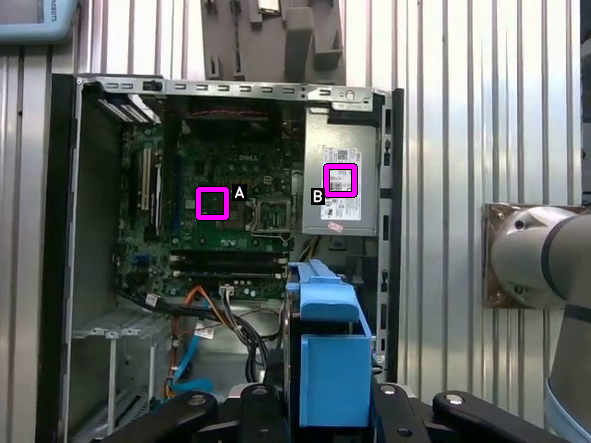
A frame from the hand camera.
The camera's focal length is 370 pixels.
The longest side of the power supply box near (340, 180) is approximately 4.6 inches.
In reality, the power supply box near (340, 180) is 3.1 inches wide.
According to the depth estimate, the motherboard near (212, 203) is 20.6 inches from the camera.
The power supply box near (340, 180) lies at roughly 15.4 inches from the camera.
